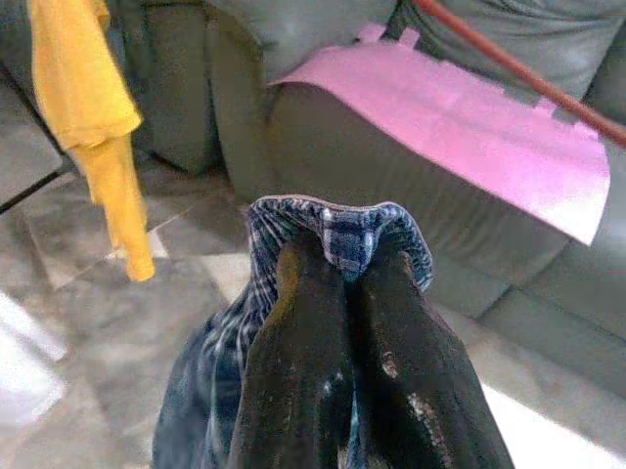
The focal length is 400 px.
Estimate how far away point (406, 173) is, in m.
0.65
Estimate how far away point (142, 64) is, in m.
0.86
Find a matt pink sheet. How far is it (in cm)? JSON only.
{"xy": [469, 116], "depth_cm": 67.6}
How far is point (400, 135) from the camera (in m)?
0.61
